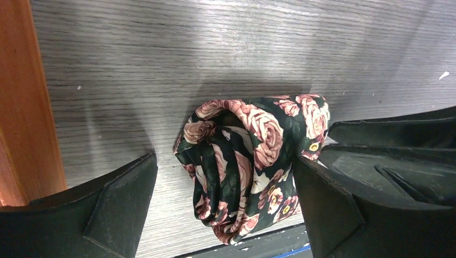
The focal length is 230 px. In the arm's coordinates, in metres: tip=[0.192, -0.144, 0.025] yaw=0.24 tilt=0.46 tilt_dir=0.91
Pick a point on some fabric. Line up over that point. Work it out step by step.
Fabric: pixel (242, 137)
Spot straight below the gripper: (224, 158)
Error right in the image ≈ 0.004 m
Error up in the image ≈ 0.028 m
Image right, in the arm's axes = (cos(yaw), sin(yaw)) = (cos(0.24), sin(0.24)) = (0.971, 0.238)
Image up, in the arm's axes = (-sin(yaw), cos(yaw)) = (-0.238, 0.971)
Move = error right * image right + error up * image up = 0.004 * (0.971, 0.238) + 0.028 * (-0.238, 0.971) = (-0.003, 0.028) m
New position = tip + move = (0.192, -0.144) + (-0.003, 0.028) = (0.189, -0.116) m
Distance to move = sqrt((-0.003)^2 + 0.028^2) = 0.028 m
Lined up to begin with (within 0.02 m)? 0.028 >= 0.02, so no
